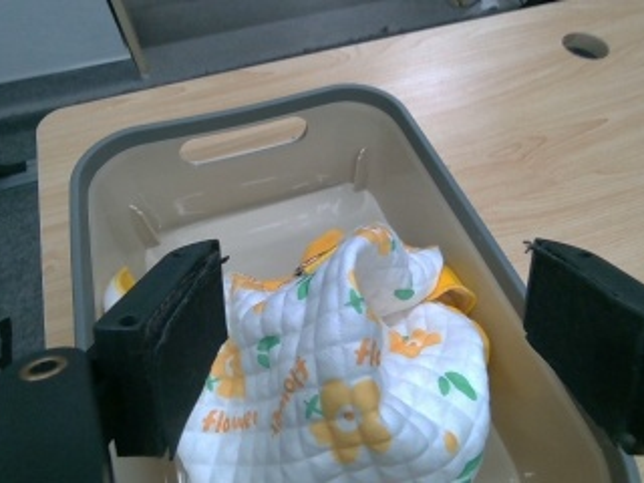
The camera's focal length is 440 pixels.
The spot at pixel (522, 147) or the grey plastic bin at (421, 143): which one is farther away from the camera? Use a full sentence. Ranking the spot at pixel (522, 147) and the grey plastic bin at (421, 143) by depth, the farther comes out as the spot at pixel (522, 147).
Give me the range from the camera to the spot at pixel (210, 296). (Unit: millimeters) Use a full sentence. The spot at pixel (210, 296) is at a depth of 90 millimetres.
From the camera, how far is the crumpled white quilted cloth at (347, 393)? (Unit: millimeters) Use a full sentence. From the lens, the crumpled white quilted cloth at (347, 393) is about 140 millimetres away.
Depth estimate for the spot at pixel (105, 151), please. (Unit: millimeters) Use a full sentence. From the lens, the spot at pixel (105, 151) is about 249 millimetres away.
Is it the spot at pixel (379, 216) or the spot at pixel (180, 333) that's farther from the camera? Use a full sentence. As for the spot at pixel (379, 216) and the spot at pixel (180, 333), the farther away is the spot at pixel (379, 216).
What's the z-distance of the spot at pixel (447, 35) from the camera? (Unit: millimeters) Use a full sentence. The spot at pixel (447, 35) is at a depth of 467 millimetres.
